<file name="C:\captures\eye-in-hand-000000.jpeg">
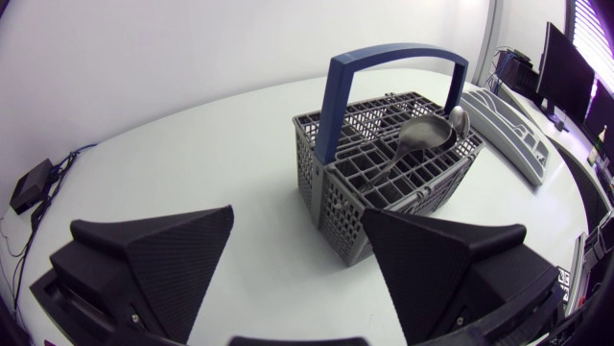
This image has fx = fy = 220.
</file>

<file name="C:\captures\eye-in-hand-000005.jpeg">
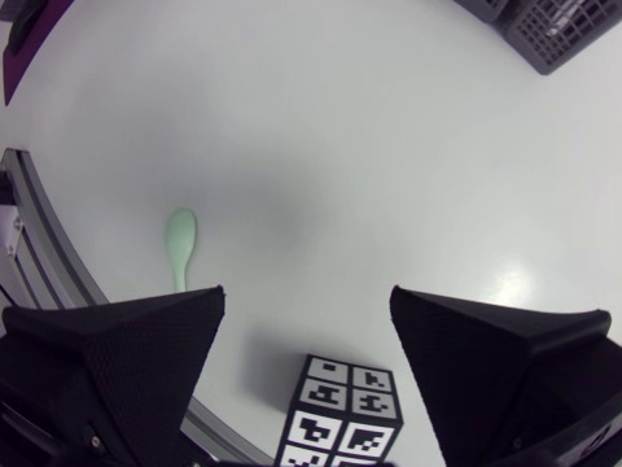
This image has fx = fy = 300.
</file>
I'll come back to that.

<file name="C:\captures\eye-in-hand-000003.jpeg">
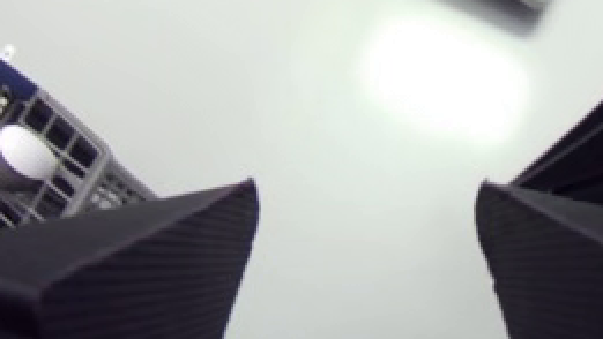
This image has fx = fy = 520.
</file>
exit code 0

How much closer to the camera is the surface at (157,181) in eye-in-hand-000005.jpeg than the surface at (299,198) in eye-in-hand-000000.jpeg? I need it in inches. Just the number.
4.2

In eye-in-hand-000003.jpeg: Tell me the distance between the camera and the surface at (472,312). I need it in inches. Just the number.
12.7

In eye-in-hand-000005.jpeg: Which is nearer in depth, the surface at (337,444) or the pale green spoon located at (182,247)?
surface at (337,444)

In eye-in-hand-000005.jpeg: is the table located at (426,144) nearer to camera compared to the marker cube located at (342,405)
No.

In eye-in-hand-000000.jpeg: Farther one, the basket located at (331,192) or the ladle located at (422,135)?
basket

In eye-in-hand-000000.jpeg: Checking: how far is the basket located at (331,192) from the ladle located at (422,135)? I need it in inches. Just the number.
4.1

